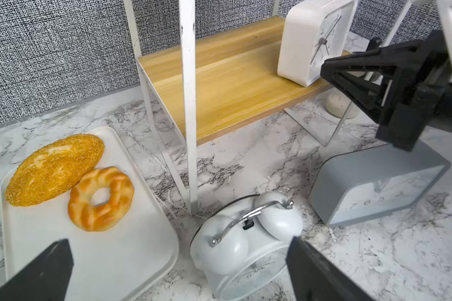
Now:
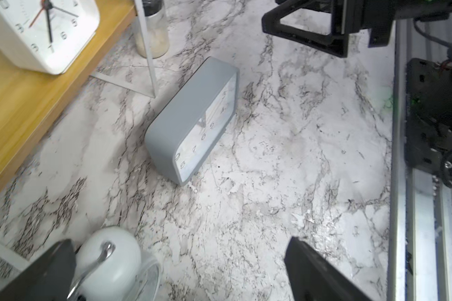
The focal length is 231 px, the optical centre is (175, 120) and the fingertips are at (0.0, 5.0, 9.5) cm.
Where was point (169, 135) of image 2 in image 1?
[344, 175]
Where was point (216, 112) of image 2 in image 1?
[392, 190]
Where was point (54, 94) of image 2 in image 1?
[287, 95]
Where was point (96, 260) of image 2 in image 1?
[280, 203]
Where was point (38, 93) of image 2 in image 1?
[278, 89]
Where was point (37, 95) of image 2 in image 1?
[277, 90]
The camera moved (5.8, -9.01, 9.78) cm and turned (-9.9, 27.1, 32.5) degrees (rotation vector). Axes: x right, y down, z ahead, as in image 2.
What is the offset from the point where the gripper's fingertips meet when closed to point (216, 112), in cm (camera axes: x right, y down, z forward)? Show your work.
Same point in image 1: (392, 190)
Lens distortion: small, but non-square pixels can throw off triangulation
Depth by eye ≈ 29.0 cm
Right of the camera = (x - centre x) * depth / focal length = (216 - 175) * 29.0 / 231 = 5.1 cm
Down from the camera = (y - centre y) * depth / focal length = (112 - 120) * 29.0 / 231 = -1.0 cm
From the fingertips = (right, down, depth) - fingertips = (5.1, -1.0, 29.0) - (0.0, 5.0, 9.5) = (5.1, -6.0, 19.5) cm
If I closed now, would that point be between the fingertips? no
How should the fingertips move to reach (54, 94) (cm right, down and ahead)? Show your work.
Same point in image 1: (287, 95)
Lens distortion: small
Corrected for the turn = (287, 95) rotated by (9.9, -27.1, -32.5) degrees = (137, 33)
Parallax in x = 137 - 54 = 83 px
Pixels from centre = 137 - 175 = -38 px
Depth = (focal length * move right - pixels from centre * move ahead) / parallax = (231 * 5.8 - (-38) * 9.78) / 83 = (1339.8 - (-371.64)) / 83 = 1711.44 / 83 = 20.6 cm
Right of the camera = (x - centre x) * depth / focal length = (54 - 175) * 20.6 / 231 = -10.8 cm
Down from the camera = (y - centre y) * depth / focal length = (94 - 120) * 20.6 / 231 = -2.3 cm
From the fingertips = (right, down, depth) - fingertips = (-10.8, -2.3, 20.6) - (0.0, 5.0, 9.5) = (-10.8, -7.3, 11.1) cm
If I closed now, would that point be between the fingertips? no
